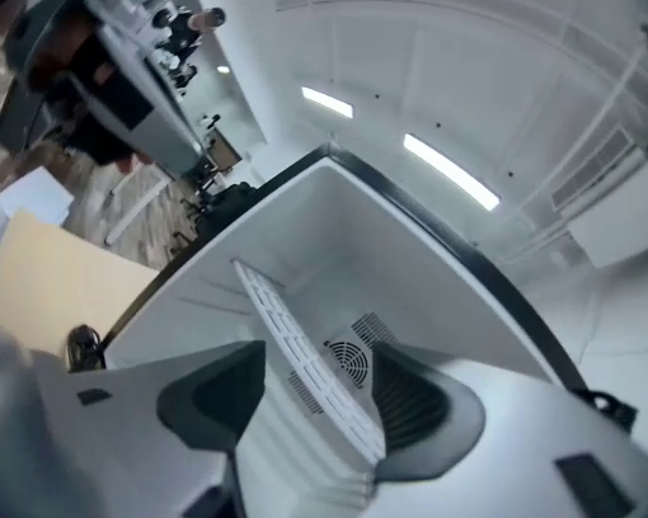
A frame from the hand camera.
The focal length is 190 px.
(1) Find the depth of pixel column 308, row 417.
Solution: 0.28 m
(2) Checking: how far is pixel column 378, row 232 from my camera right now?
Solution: 0.20 m
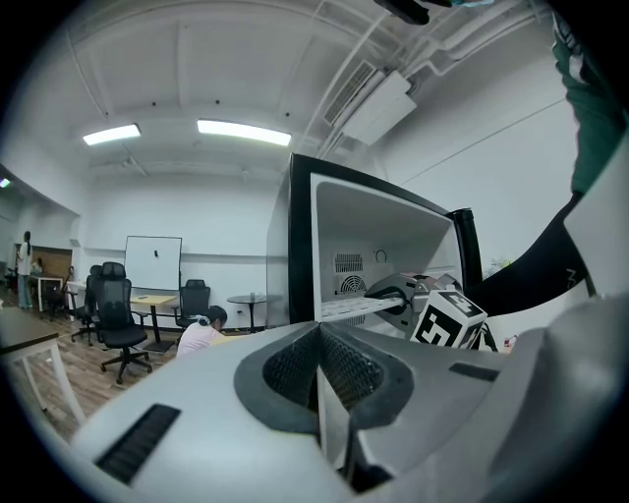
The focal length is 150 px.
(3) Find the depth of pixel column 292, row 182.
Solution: 0.13 m
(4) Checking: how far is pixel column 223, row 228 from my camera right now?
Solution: 2.48 m
